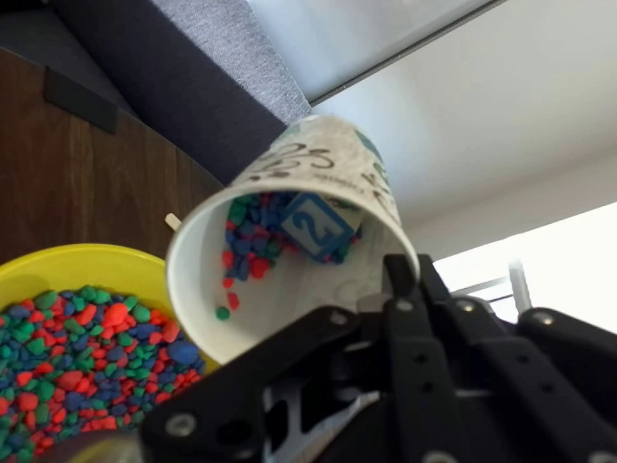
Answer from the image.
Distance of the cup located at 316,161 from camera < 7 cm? No.
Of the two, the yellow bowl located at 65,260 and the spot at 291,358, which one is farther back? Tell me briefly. The yellow bowl located at 65,260.
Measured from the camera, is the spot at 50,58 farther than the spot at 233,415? Yes.
